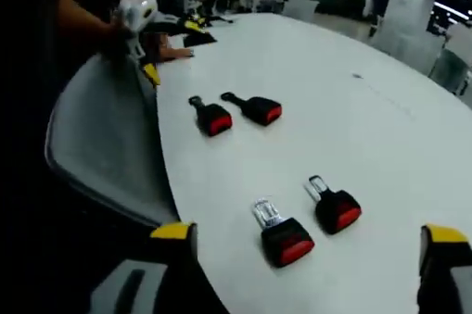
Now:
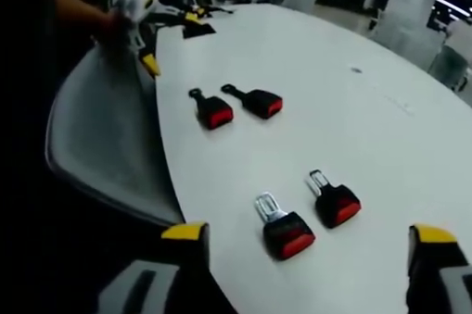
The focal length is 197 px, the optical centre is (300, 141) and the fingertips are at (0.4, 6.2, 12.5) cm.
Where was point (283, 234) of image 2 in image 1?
[281, 241]
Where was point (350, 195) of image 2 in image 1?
[351, 201]
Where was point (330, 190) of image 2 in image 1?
[330, 195]
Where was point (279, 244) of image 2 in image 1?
[277, 250]
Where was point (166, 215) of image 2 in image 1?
[164, 219]
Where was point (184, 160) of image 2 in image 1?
[183, 167]
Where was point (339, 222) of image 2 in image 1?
[340, 228]
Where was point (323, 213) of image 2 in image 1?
[323, 219]
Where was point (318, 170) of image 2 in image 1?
[317, 176]
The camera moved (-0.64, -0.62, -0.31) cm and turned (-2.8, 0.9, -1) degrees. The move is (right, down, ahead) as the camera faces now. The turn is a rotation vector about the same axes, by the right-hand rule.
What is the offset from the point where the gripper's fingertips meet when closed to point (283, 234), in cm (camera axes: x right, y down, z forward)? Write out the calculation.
In image 1: (281, 241)
Lens distortion: too large to triangulate
Depth by eye ≈ 20.0 cm
Right of the camera ≈ -1.9 cm
Down from the camera ≈ 10.3 cm
From the fingertips = (right, down, depth) - fingertips = (-1.9, 10.3, 20.0) - (0.4, 6.2, 12.5) = (-2.3, 4.1, 7.5) cm
Would closing now pinch that exact spot? no
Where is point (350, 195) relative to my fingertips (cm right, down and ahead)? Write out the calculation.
In image 1: (351, 201)
Lens distortion: small
Without the rotation = (351, 201) rotated by (2.8, -0.9, 1) degrees = (346, 191)
Shift in x = 346 - 350 = -4 px, too small to triangulate
Depth by eye ≈ 25.0 cm
Right of the camera ≈ 6.8 cm
Down from the camera ≈ 7.2 cm
From the fingertips = (right, down, depth) - fingertips = (6.8, 7.2, 25.0) - (0.4, 6.2, 12.5) = (6.4, 1.0, 12.5) cm
Would closing now pinch that exact spot? no
